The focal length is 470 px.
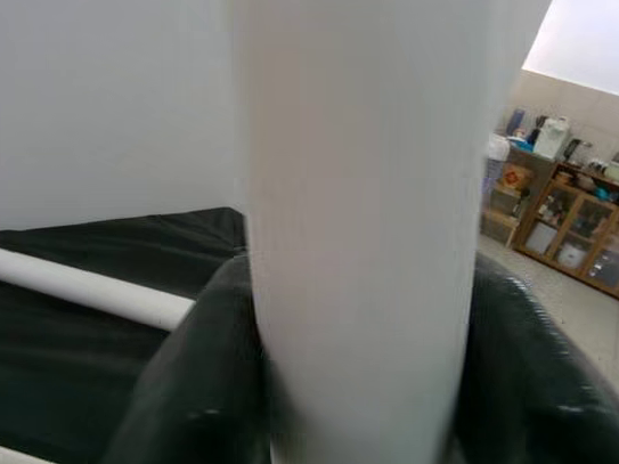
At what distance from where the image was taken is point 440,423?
2.63 inches

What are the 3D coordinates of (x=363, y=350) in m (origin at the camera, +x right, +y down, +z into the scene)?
(0.007, 0.015, 0.059)

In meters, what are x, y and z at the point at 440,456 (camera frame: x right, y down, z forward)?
(0.020, 0.034, 0.070)

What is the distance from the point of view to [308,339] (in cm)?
6.1

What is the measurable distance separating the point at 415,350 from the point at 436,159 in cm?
2.4

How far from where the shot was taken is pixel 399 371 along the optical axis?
0.197 ft

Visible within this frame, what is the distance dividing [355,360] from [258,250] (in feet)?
0.063

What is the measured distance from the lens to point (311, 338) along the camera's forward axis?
0.198 feet

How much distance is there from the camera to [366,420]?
63mm

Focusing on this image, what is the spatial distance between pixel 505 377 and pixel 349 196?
0.100 ft

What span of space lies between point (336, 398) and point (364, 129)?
3.5 cm

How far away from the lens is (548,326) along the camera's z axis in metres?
0.062

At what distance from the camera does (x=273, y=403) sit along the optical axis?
69 millimetres

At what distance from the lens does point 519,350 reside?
0.191 feet

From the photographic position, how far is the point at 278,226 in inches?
2.31

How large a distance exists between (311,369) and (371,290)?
0.55 inches

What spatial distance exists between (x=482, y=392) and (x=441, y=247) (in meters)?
0.022

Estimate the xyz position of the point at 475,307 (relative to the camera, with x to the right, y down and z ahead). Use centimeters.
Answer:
(2.4, 1.1, 6.7)
